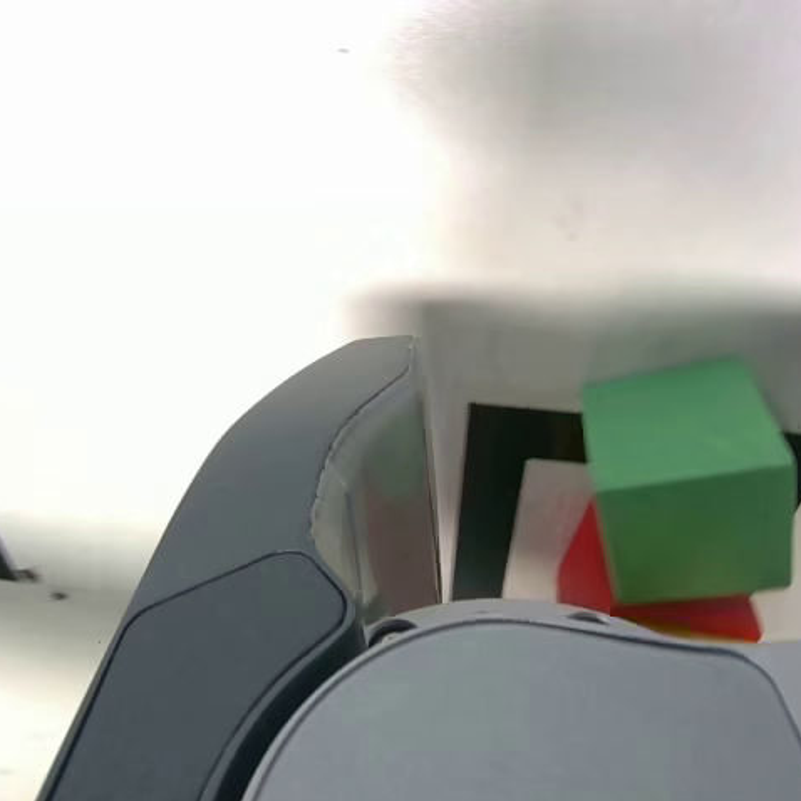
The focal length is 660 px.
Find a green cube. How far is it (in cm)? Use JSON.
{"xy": [692, 465], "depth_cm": 13.8}
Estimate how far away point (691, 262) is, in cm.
14.7
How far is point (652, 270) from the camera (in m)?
0.149
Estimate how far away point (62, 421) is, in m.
0.200
